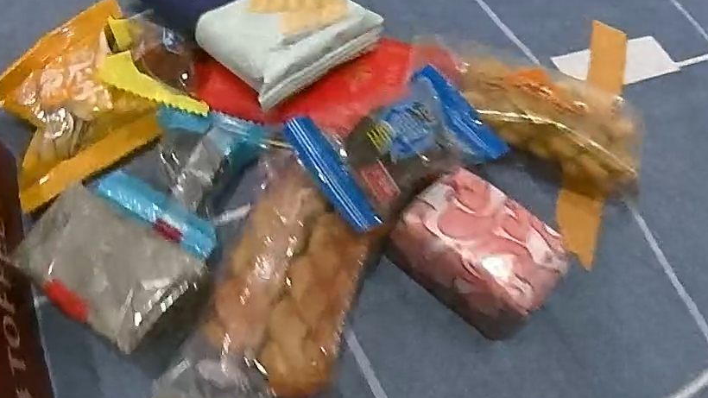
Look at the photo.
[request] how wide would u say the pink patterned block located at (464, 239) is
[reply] 50 millimetres
